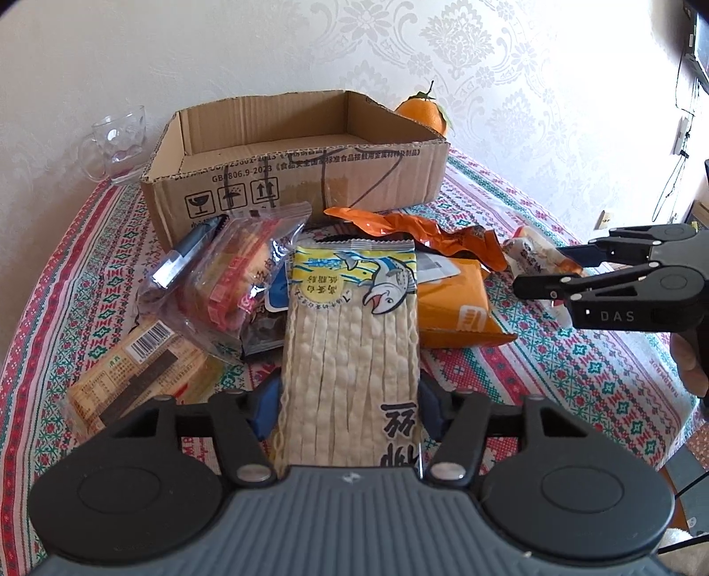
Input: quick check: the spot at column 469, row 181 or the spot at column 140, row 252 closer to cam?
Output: The spot at column 140, row 252.
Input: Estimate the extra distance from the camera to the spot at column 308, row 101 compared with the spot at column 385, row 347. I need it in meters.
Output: 0.266 m.
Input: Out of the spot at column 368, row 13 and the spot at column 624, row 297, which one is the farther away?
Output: The spot at column 368, row 13.
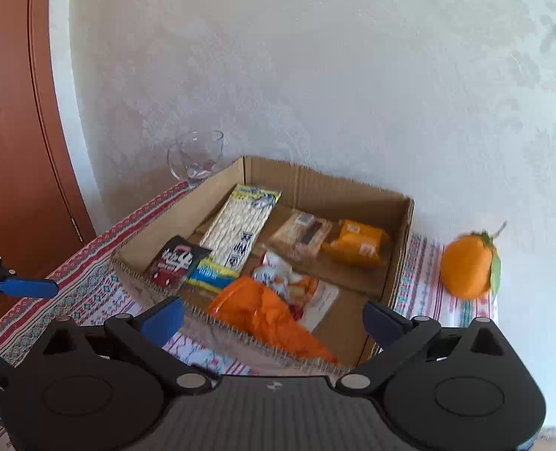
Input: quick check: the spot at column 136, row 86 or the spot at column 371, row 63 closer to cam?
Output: The spot at column 371, row 63.
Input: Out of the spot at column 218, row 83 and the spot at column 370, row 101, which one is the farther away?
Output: The spot at column 218, row 83.
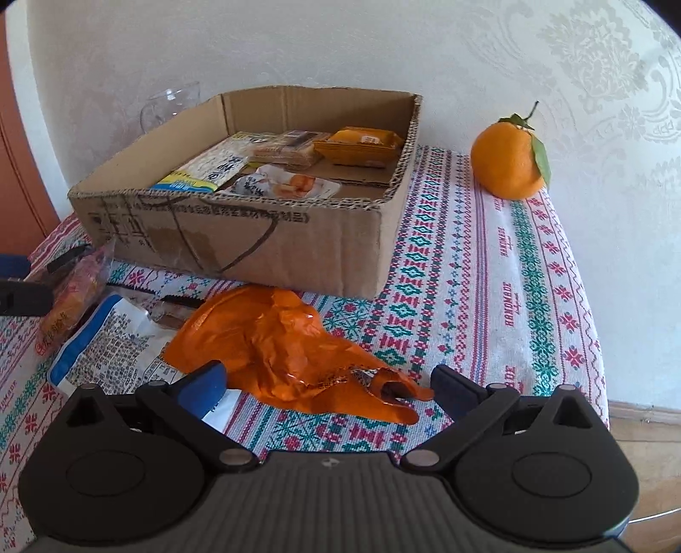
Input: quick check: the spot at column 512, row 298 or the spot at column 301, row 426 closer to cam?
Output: The spot at column 301, row 426.
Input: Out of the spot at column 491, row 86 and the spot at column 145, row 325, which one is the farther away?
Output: The spot at column 491, row 86.
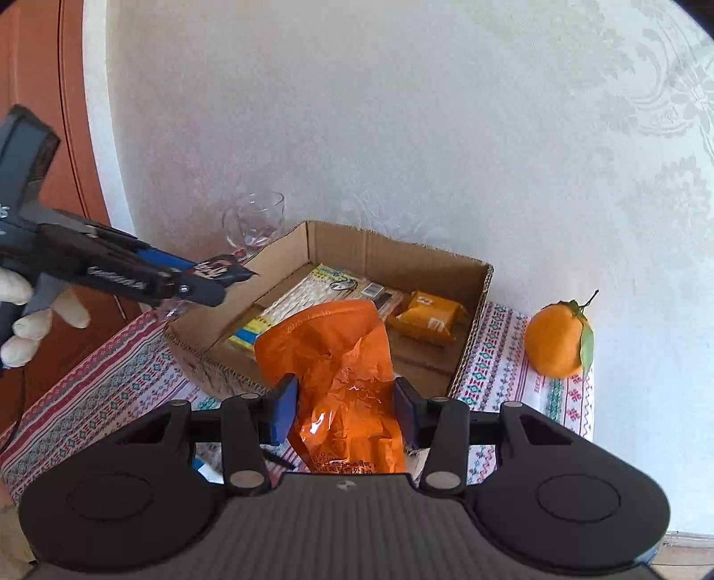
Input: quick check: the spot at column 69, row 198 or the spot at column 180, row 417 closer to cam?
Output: The spot at column 180, row 417.
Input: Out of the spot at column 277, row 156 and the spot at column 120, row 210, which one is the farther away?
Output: The spot at column 120, row 210.
